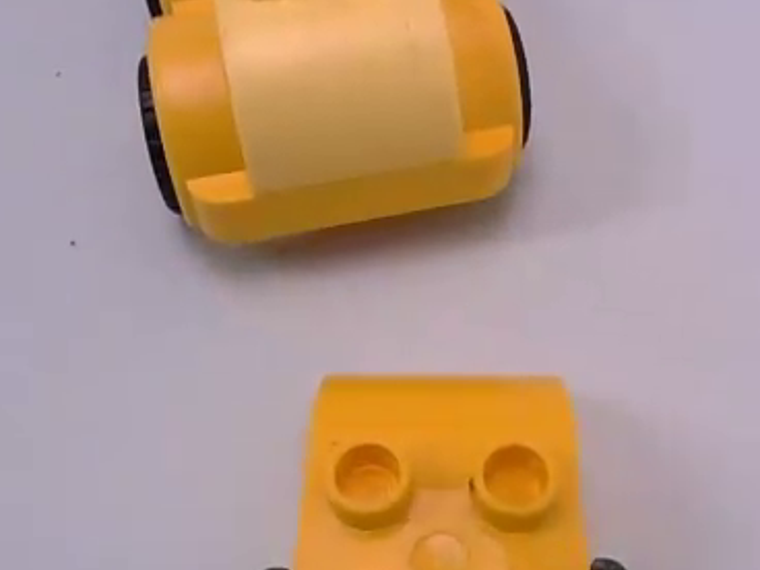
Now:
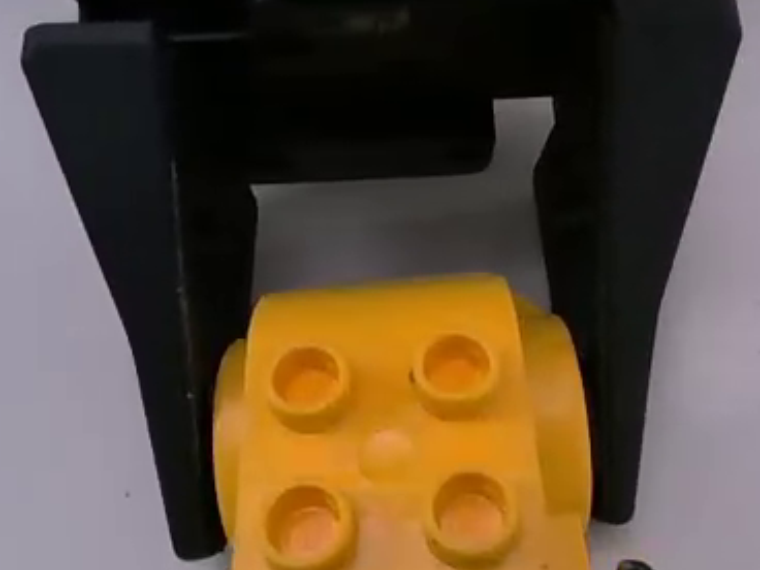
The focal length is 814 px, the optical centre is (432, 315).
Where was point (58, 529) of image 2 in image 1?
[0, 122]
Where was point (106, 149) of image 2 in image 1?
moved
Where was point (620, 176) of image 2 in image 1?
moved
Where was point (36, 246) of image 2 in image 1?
out of view
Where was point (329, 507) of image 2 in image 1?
moved
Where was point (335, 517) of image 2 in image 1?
moved
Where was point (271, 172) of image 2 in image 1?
moved
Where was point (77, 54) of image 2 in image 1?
moved
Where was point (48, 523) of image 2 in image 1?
out of view
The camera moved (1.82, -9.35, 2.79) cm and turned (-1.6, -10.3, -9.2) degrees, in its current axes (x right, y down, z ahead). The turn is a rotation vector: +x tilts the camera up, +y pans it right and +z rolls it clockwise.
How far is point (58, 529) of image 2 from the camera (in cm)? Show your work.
Same point in image 1: (0, 122)
Lens distortion: small
Corrected for the turn = (0, 122) rotated by (1.6, 10.3, 9.2) degrees = (205, 61)
Disparity in y = 61 - 529 = -468 px
Pixels from centre = 61 - 315 = -254 px
Depth = (focal length * move down - pixels from centre * move ahead) / disparity = (814 * (-9.35) - (-254) * 2.79) / (-468) = (-7610.9 - (-708.66)) / (-468) = -6902.24 / (-468) = 14.7 cm
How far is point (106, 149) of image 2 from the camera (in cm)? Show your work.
Same point in image 1: it moved, so can't triangulate
Depth ~ 11.2 cm
